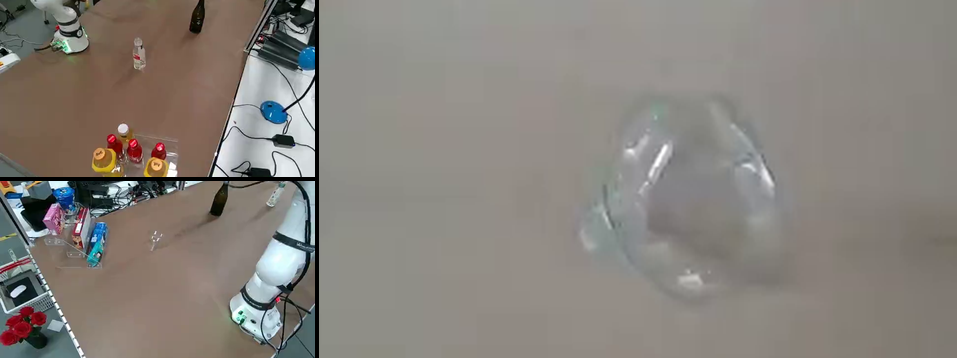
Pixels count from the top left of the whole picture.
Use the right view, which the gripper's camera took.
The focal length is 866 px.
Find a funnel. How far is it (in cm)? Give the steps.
Location: (686, 197)
Endpoints: (662, 288), (736, 117)
Span in the image = √((736 - 662)² + (288 - 117)²) = 186 px
Physical span ≈ 11.3 cm
Distance = focal length · physical span / span in the image = 866 · 11.3 / 186 = 52.6 cm
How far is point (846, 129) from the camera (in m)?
0.47
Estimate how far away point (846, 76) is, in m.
0.47
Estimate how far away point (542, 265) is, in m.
0.54
